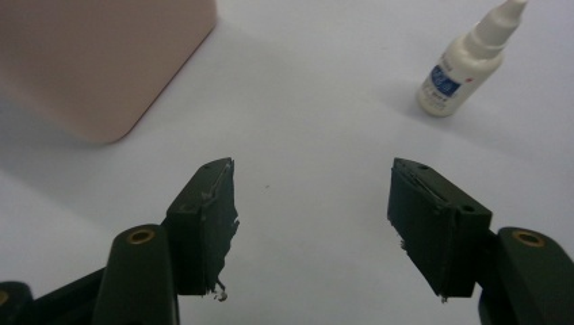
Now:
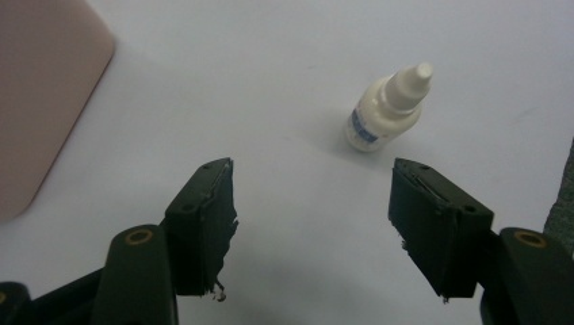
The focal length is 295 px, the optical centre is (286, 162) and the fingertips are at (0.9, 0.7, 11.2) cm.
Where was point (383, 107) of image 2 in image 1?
[473, 45]
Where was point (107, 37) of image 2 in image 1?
[213, 11]
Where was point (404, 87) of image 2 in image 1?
[499, 16]
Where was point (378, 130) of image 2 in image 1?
[463, 74]
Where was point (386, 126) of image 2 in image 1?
[473, 67]
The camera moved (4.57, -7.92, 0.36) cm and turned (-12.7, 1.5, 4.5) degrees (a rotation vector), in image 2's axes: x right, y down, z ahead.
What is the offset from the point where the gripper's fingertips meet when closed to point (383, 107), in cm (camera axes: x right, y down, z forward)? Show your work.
Match in image 1: (473, 45)
Lens distortion: small
Without the rotation = (473, 45) rotated by (12.7, -1.5, -4.5) degrees = (472, -53)
Disparity in y = -53 - 107 = -160 px
Pixels from centre = -53 - 162 = -215 px
Depth = (focal length × move down - pixels from centre × move ahead) / disparity = (295 × (-7.92) - (-215) × 0.36) / (-160) = (-2336.4 - (-77.4)) / (-160) = -2259 / (-160) = 14.1 cm
Right of the camera = (x - centre x) × depth / focal length = (383 - 286) × 14.1 / 295 = 4.6 cm
Down from the camera = (y - centre y) × depth / focal length = (107 - 162) × 14.1 / 295 = -2.6 cm
From the fingertips = (right, down, depth) - fingertips = (4.6, -2.6, 14.1) - (0.9, 0.7, 11.2) = (3.7, -3.3, 2.9) cm
Between the fingers? no
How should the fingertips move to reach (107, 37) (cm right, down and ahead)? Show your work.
Match in image 1: (213, 11)
Lens distortion: small
Without the rotation = (213, 11) rotated by (12.7, -1.5, -4.5) degrees = (176, -77)
Disparity in y = -77 - 37 = -114 px
Pixels from centre = -77 - 162 = -239 px
Depth = (focal length × move down - pixels from centre × move ahead) / disparity = (295 × (-7.92) - (-239) × 0.36) / (-114) = (-2336.4 - (-86.04)) / (-114) = -2250.36 / (-114) = 19.7 cm
Right of the camera ≈ -12.1 cm
Down from the camera ≈ -8.4 cm
From the fingertips = (right, down, depth) - fingertips = (-12.1, -8.4, 19.7) - (0.9, 0.7, 11.2) = (-13.0, -9.1, 8.5) cm
Between the fingers? no
